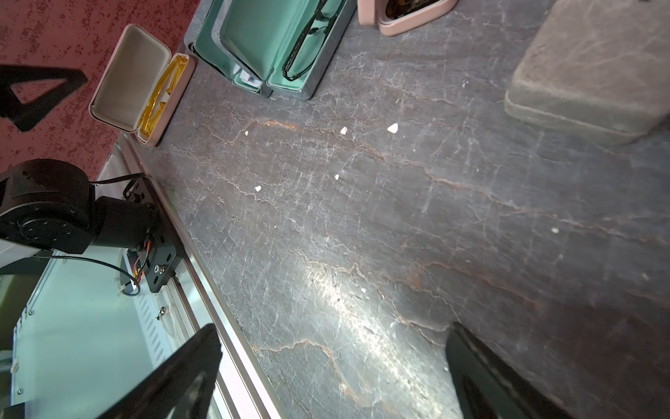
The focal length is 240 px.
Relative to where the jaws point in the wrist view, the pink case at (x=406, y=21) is 13 cm up.
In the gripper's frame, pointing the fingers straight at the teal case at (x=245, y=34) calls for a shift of 9 cm left and 13 cm up.
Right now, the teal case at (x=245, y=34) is 28 cm from the gripper tips.
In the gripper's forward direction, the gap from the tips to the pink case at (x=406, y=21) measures 19 cm.
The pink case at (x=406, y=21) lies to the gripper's right.
